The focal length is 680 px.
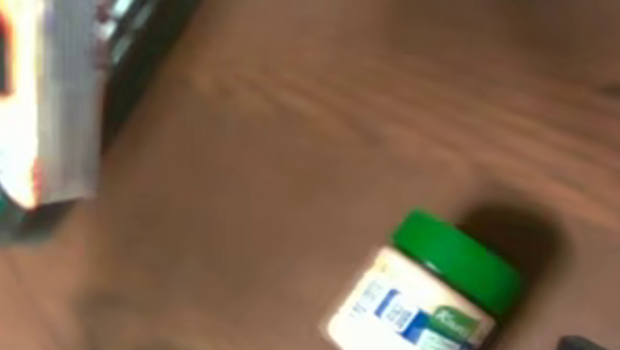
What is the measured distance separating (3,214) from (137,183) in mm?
130

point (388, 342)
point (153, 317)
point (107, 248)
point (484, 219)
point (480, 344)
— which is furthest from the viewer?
point (107, 248)

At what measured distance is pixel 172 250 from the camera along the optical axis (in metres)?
0.538

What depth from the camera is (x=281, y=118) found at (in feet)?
1.743

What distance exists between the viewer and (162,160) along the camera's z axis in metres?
0.590

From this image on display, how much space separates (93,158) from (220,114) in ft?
1.205

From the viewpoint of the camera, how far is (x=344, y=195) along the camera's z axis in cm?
46.9

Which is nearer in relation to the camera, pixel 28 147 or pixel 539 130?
pixel 28 147

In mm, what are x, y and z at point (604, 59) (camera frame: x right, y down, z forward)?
(164, -66, 410)

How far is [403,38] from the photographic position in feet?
1.629

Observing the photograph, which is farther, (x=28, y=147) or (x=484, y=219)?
(x=484, y=219)

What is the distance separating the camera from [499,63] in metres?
0.446

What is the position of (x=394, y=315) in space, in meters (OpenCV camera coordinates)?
(0.040, 0.068, 0.341)

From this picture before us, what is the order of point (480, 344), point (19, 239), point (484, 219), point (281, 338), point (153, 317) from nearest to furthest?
1. point (480, 344)
2. point (484, 219)
3. point (281, 338)
4. point (153, 317)
5. point (19, 239)

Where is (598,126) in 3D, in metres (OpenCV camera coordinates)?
(0.155, -0.027, 0.397)

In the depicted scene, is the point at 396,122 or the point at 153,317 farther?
the point at 153,317

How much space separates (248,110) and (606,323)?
1.004ft

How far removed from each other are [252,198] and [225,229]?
3.2cm

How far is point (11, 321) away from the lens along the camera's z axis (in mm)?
619

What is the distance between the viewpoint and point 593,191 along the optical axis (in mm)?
383

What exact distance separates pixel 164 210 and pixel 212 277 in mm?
90

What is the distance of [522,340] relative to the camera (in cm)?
37.2

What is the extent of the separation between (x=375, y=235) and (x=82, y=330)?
0.278 metres
